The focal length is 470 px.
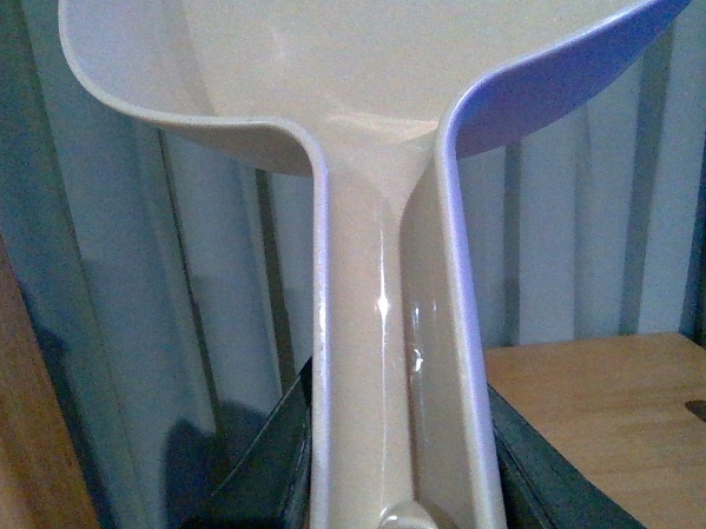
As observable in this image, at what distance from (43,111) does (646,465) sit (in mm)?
837

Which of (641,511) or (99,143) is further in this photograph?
(99,143)

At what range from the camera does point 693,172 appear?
0.66 meters

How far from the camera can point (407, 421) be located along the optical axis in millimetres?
88

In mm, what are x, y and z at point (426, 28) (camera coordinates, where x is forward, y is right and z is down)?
(182, 28, -91)

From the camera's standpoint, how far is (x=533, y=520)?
6.5 cm

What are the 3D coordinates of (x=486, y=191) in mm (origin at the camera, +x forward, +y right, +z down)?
(694, 195, -107)

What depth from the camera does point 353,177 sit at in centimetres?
10.7

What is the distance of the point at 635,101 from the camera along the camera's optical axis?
0.66 meters

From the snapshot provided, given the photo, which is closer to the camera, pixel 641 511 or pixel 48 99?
pixel 641 511

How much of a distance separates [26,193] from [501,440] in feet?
2.47

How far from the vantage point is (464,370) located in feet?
0.24

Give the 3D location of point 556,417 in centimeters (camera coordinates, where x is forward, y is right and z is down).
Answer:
(57.4, 25.0, 18.8)

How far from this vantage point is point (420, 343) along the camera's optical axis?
0.09m

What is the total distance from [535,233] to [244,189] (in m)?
0.44

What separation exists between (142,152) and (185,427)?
1.439ft

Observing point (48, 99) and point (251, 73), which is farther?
point (48, 99)

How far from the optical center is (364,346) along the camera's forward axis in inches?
3.55

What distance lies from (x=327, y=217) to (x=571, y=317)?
73.8cm

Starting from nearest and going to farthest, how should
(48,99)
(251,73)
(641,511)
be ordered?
(251,73)
(641,511)
(48,99)

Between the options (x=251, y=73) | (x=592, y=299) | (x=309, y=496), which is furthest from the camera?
(x=592, y=299)

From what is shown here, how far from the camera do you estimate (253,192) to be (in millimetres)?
709

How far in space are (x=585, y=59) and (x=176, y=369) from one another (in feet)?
2.47
